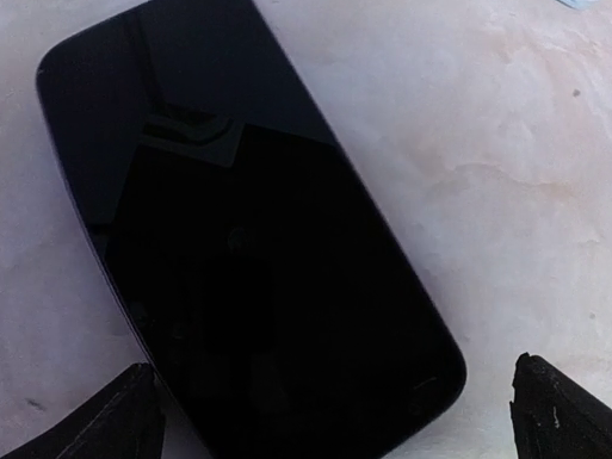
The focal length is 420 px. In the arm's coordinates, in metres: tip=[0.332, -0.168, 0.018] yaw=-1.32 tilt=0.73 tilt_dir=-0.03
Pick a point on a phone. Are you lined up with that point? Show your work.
Phone: pixel (283, 314)
Going straight down, the gripper lands at: (334, 387)
Error right in the image ≈ -0.012 m
Error up in the image ≈ 0.019 m
Image right, in the arm's axes = (cos(yaw), sin(yaw)) = (cos(-1.32), sin(-1.32)) = (0.248, -0.969)
Image up, in the arm's axes = (-sin(yaw), cos(yaw)) = (0.969, 0.248)
Move = error right × image right + error up × image up = -0.012 × (0.248, -0.969) + 0.019 × (0.969, 0.248) = (0.015, 0.016) m
Target = tip + move = (0.332, -0.168) + (0.015, 0.016) = (0.347, -0.152) m
Distance to move = √(0.015² + 0.016²) = 0.022 m
Lined up (within 0.02 m)? 0.022 ≥ 0.02, so no
